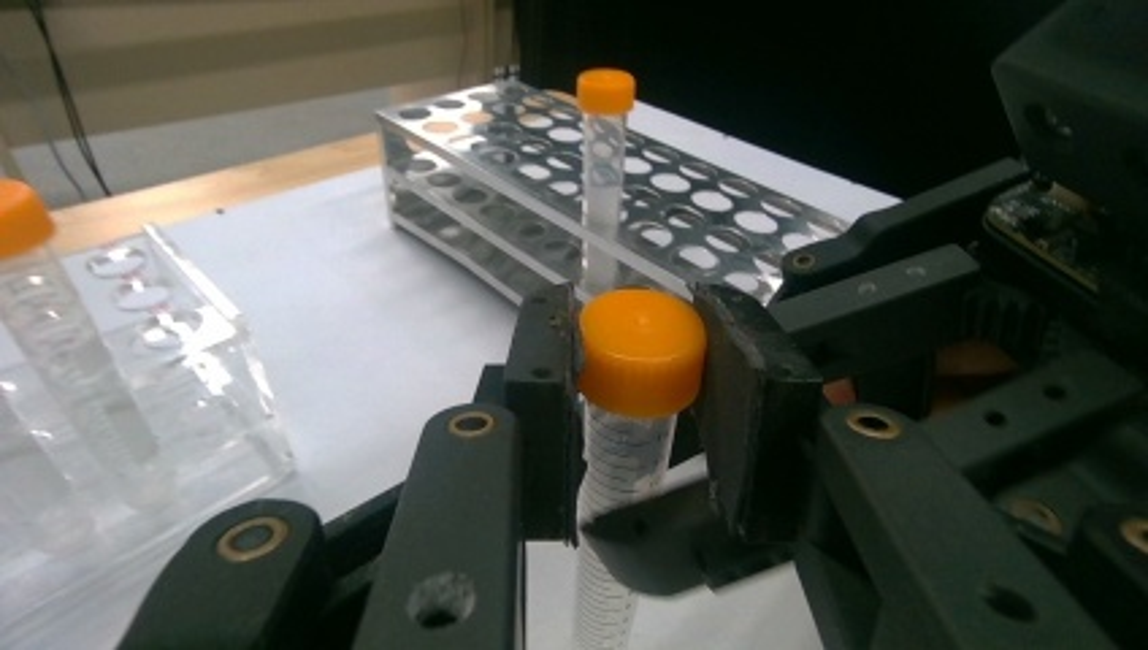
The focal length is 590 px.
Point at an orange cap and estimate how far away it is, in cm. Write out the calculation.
Pixel: (643, 331)
Endpoints: (583, 353), (702, 353)
Apparent span = 702 − 583 = 119 px
True span ≈ 1.9 cm
Distance = focal length × true span / apparent span = 590 × 1.9 / 119 = 9.4 cm
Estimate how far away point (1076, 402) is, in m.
0.090
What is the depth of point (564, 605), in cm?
19.2
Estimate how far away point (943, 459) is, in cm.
6.1
